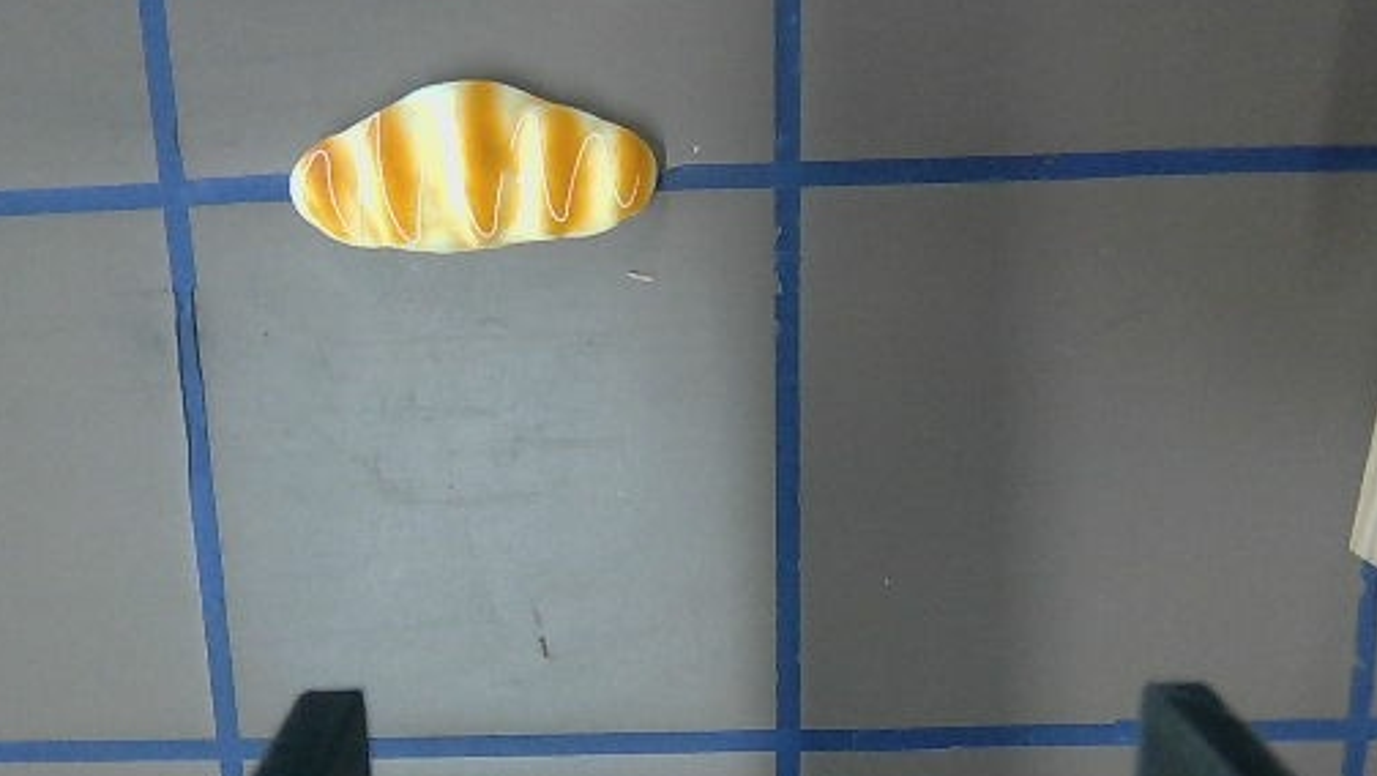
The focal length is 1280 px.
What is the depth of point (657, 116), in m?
0.493
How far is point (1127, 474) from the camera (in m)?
0.521
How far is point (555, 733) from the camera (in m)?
0.552
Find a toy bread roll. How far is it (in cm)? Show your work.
Position in the image: (479, 173)
Opposite edges: (292, 183), (648, 147)
Size in the image = sqrt((648 - 292)**2 + (183 - 147)**2) = 358 px
Actual size ~ 13.3 cm
Depth = focal length * actual size / size in the image = 1280 * 13.3 / 358 = 47.6 cm
